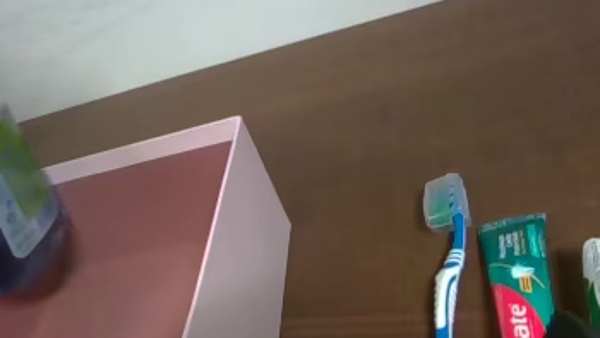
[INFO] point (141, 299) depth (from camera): 37 cm.
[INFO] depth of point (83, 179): 37 cm.
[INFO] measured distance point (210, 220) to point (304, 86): 20 cm.
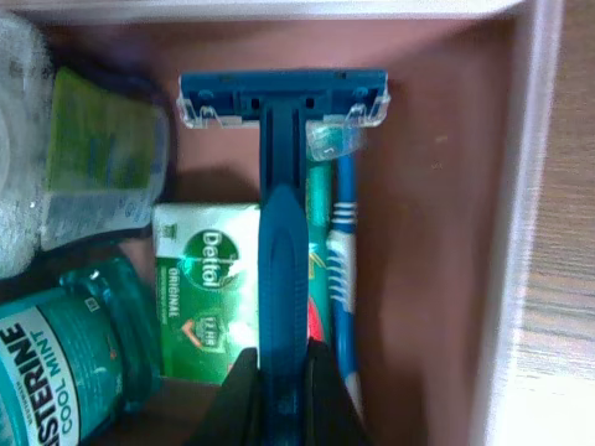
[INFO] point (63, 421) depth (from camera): 14 cm.
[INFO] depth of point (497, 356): 20 cm.
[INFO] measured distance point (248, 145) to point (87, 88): 9 cm.
